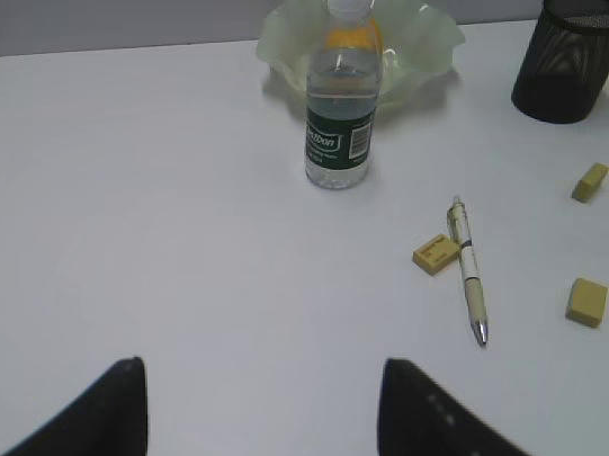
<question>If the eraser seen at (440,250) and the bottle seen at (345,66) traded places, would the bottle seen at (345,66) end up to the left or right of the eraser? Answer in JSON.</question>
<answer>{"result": "right"}</answer>
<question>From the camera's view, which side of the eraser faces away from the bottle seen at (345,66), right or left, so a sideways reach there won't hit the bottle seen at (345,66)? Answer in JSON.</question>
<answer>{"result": "right"}</answer>
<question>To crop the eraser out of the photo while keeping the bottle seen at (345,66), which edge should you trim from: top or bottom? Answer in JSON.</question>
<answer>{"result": "bottom"}</answer>
